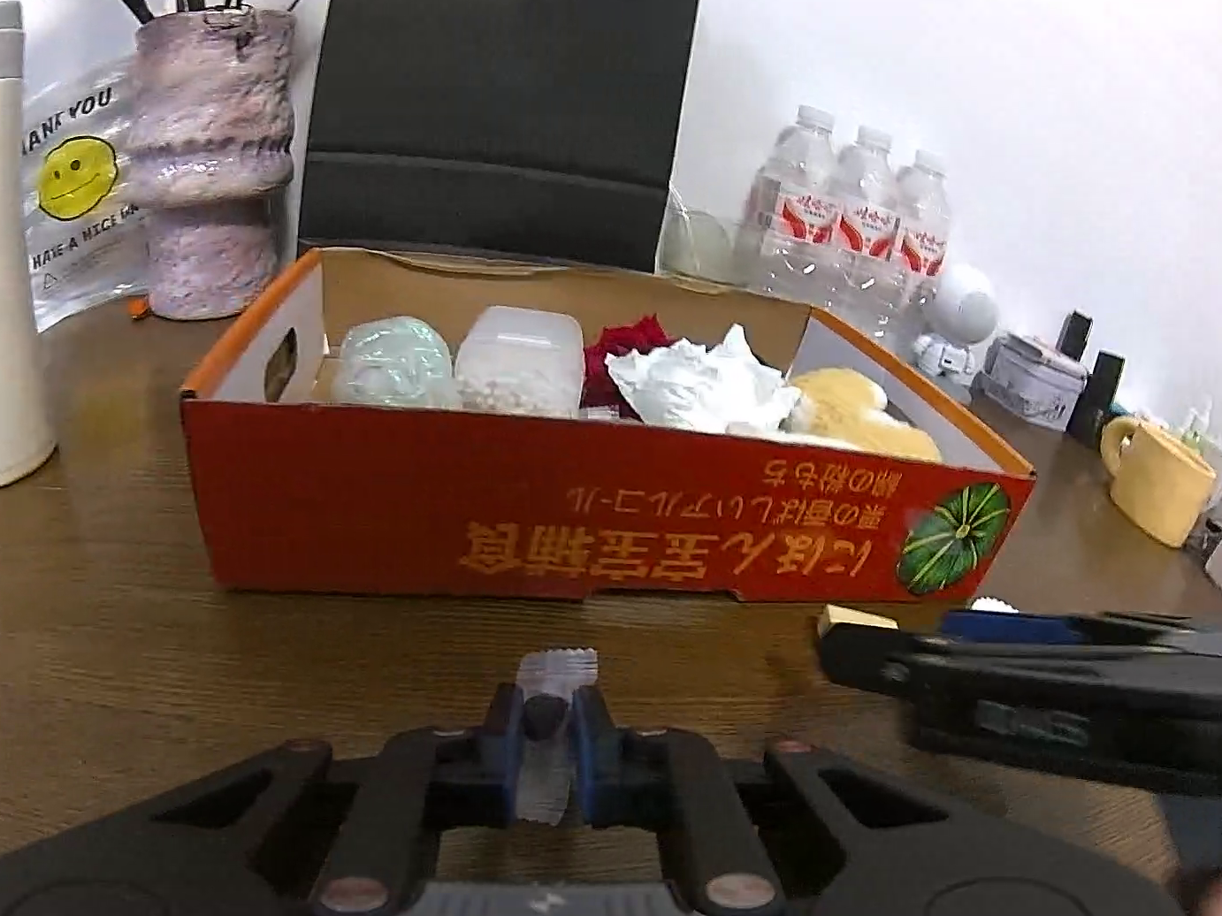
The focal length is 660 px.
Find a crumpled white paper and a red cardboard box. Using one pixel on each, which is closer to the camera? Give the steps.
Crumpled white paper: at (695, 381), depth ≈ 27.7 cm
Red cardboard box: at (554, 530), depth ≈ 20.4 cm
Comparison: 20.4 < 27.7
Answer: red cardboard box
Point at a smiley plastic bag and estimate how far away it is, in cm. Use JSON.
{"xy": [73, 182], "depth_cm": 36.9}
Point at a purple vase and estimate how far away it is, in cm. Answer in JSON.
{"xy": [218, 166], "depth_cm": 35.8}
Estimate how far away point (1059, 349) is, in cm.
59.3
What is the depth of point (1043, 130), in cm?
44.4
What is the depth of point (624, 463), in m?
0.192
